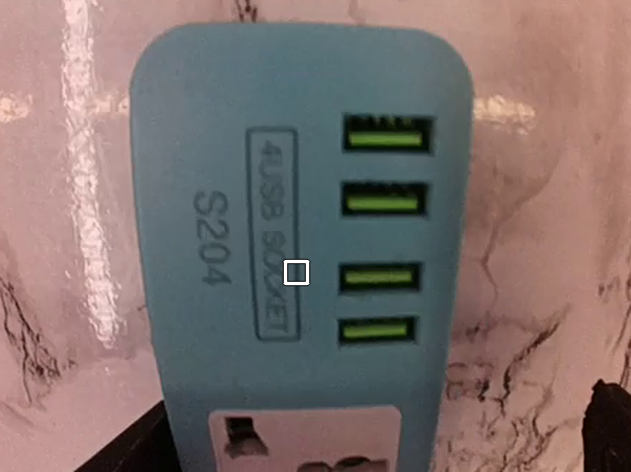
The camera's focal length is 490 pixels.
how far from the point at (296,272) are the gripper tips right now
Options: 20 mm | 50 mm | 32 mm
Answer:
50 mm
